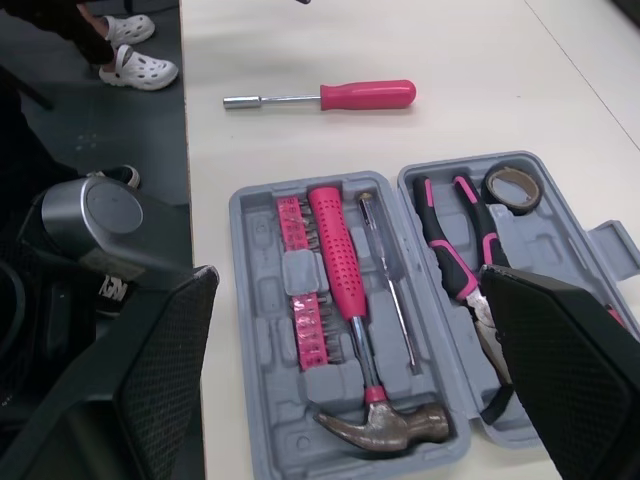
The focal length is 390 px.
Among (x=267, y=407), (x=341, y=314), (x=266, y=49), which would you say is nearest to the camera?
(x=267, y=407)

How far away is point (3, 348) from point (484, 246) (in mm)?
321

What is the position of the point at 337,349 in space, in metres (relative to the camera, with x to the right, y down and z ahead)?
(0.009, 0.065, 0.241)

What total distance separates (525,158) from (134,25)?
166.1cm

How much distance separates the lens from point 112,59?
1.327 meters

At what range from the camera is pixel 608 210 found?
312 mm

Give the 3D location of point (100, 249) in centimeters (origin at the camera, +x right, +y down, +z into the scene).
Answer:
(-19.8, 0.5, 34.7)

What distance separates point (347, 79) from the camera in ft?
1.248

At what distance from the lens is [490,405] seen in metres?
0.219

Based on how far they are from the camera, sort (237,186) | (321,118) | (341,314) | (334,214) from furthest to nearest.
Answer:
(321,118)
(237,186)
(334,214)
(341,314)

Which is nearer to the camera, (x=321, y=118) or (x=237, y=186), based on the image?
(x=237, y=186)

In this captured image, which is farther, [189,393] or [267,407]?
[267,407]

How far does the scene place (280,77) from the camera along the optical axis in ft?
1.246

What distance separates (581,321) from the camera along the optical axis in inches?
2.61

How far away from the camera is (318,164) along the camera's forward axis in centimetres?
32.7

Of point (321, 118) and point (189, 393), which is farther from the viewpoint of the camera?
point (321, 118)

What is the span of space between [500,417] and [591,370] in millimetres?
199

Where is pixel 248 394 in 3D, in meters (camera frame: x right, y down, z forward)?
(-0.041, 0.085, 0.219)

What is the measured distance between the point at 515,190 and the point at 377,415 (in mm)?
203

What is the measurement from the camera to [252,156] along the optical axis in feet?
1.081

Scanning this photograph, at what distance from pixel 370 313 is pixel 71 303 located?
21.9 cm

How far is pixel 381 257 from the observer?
27.0 centimetres
